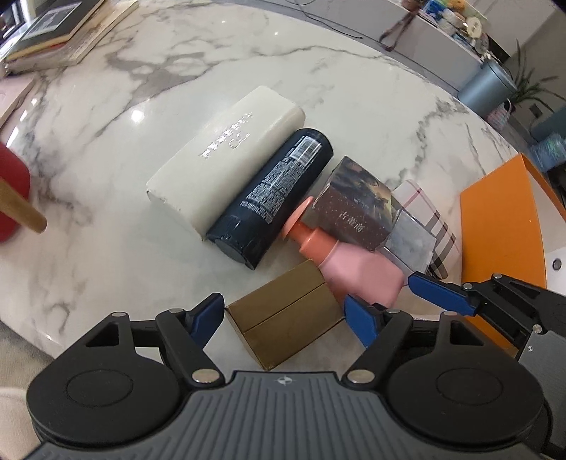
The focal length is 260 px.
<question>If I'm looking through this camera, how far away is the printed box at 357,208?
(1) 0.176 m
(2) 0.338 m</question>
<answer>1</answer>
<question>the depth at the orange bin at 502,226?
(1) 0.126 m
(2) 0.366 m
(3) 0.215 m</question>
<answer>3</answer>
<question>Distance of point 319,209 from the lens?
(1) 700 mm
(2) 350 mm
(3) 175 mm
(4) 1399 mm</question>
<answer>3</answer>
